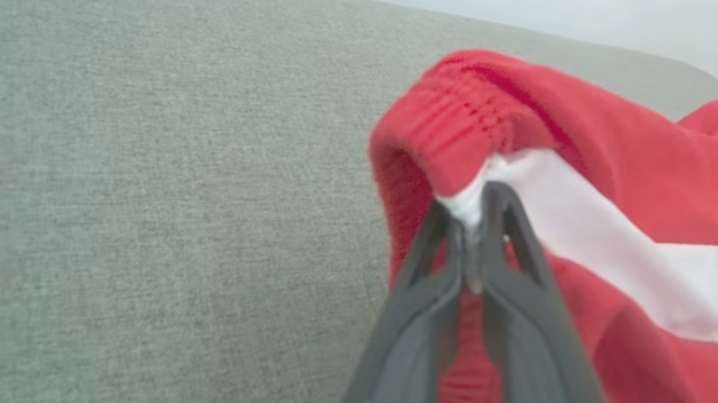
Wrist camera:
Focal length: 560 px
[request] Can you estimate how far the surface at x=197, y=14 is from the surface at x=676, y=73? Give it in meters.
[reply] Around 0.56 m.
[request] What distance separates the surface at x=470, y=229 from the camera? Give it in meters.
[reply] Depth: 0.09 m.
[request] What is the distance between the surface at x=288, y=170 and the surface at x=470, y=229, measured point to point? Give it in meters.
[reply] About 0.15 m apart.
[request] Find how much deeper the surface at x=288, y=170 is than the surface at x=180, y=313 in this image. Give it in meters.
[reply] Close to 0.06 m.
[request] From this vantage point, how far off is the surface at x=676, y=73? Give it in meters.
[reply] I'd estimate 0.62 m.
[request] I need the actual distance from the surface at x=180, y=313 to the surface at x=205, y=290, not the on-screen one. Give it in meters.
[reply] My estimate is 0.01 m.
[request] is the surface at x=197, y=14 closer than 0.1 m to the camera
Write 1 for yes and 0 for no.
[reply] 0
